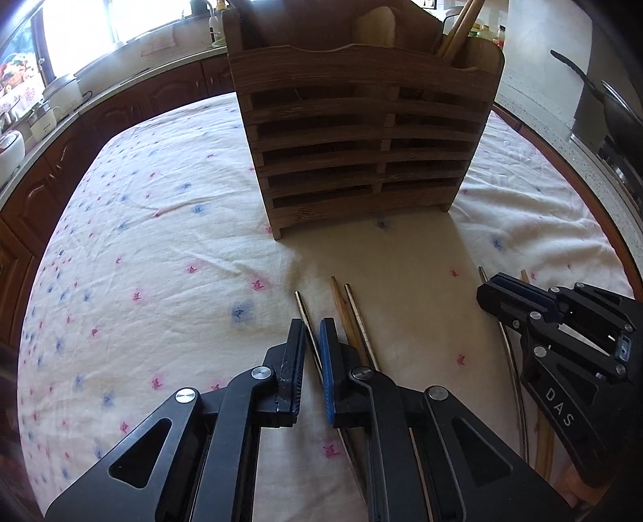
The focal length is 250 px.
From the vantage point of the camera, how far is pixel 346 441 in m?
0.093

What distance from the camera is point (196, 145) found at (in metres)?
0.243

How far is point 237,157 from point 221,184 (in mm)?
42

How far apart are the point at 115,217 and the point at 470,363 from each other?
30.7cm

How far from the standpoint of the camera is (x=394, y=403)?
6.4cm

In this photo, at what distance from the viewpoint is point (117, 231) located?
17.3 cm

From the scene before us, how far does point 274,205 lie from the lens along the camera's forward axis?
0.139 m

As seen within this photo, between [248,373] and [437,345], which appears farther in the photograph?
[437,345]

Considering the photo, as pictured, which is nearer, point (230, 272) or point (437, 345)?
point (437, 345)

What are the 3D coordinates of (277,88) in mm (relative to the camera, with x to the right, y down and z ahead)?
(-13, -72, 84)

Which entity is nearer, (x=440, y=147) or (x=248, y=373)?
(x=248, y=373)

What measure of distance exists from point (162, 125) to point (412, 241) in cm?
39.7

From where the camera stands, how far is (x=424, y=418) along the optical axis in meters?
0.062

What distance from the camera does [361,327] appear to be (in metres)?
0.124

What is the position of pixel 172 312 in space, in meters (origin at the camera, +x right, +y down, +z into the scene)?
(-0.082, 0.030, 0.131)

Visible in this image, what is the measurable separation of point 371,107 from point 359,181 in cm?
4.6

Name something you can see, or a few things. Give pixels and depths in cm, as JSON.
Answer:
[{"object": "metal chopstick", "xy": [302, 311], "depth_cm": 13.1}, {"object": "wooden chopstick", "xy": [342, 305], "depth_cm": 13.2}, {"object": "slatted wooden utensil holder", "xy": [362, 137], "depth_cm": 11.1}, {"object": "tablecloth", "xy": [161, 261], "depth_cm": 15.3}]

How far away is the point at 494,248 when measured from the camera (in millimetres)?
151
